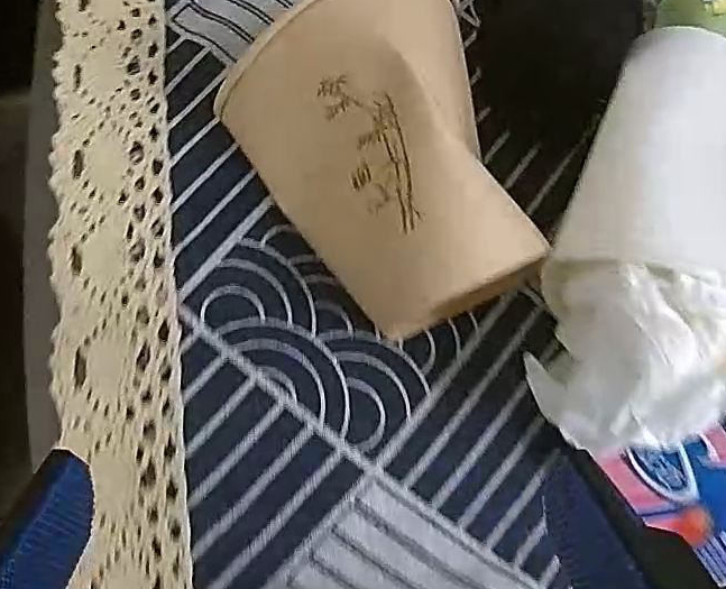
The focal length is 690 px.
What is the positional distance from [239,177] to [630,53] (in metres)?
0.127

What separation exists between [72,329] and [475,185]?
0.387 ft

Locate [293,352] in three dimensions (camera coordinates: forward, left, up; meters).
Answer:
(0.199, 0.020, -0.017)

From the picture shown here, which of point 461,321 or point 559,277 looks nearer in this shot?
point 559,277

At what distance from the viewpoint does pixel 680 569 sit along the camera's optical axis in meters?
0.083

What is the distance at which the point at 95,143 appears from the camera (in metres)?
0.201

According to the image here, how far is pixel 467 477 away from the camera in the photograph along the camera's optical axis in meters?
0.199

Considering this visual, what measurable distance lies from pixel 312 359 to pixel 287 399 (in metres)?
0.014

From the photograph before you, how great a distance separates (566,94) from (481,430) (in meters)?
0.105

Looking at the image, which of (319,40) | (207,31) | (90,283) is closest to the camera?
(319,40)

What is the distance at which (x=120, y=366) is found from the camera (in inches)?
7.37

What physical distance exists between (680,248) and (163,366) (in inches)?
5.58

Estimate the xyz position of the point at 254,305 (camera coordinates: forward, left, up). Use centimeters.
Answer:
(20.0, 3.2, -0.3)

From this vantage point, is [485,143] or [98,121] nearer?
[98,121]

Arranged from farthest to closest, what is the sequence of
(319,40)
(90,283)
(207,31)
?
(207,31)
(90,283)
(319,40)

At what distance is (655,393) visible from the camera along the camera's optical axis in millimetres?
152

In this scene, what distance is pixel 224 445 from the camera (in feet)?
0.619

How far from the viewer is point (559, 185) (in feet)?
0.747

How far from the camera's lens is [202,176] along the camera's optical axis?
20.6cm

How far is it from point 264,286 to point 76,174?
68mm

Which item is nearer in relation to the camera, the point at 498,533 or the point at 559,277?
the point at 559,277

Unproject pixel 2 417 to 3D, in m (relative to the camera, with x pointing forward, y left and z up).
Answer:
(0.341, 0.197, -0.069)

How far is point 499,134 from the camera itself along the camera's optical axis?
0.749 ft
